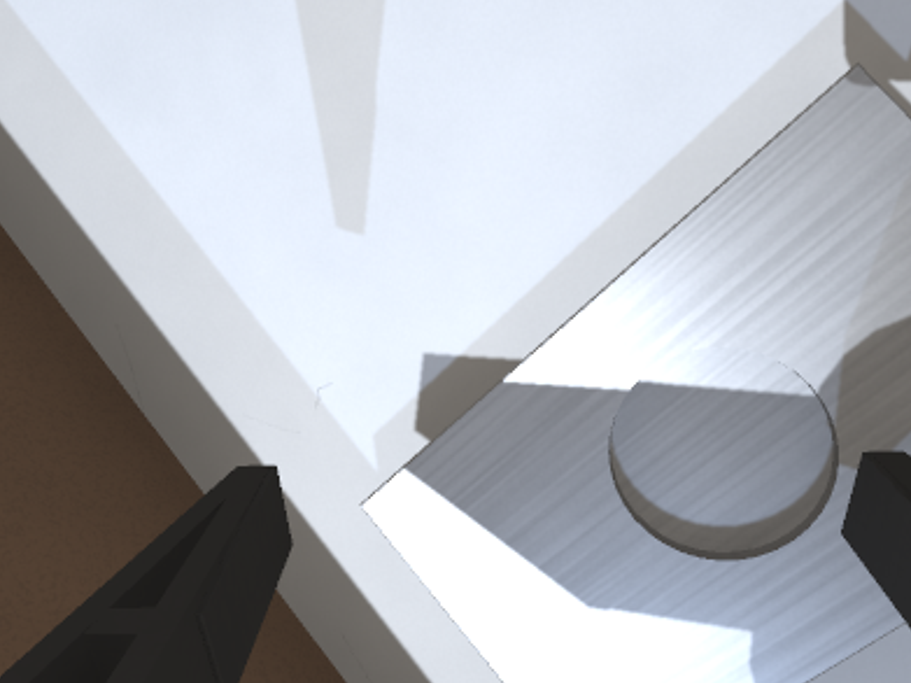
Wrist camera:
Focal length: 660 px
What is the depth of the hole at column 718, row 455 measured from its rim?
4 mm.
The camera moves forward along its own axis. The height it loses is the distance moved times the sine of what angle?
71°.
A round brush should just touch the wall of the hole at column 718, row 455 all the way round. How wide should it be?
36 mm.
